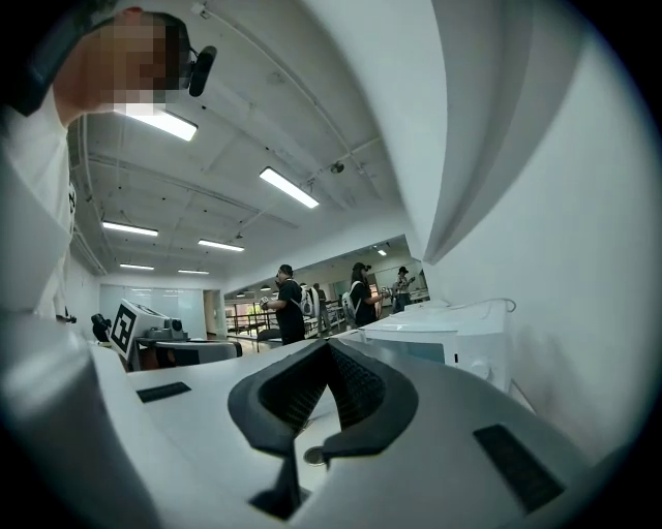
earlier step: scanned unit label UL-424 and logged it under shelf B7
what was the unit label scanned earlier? UL-424
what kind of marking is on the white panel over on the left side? it has a blocky black and white square marker printed on it.
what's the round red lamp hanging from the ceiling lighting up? the ceiling lights are long and white, not round and red
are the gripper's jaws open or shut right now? tips together, looks closed
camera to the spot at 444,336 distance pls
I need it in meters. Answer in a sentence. It's about 0.29 m away.
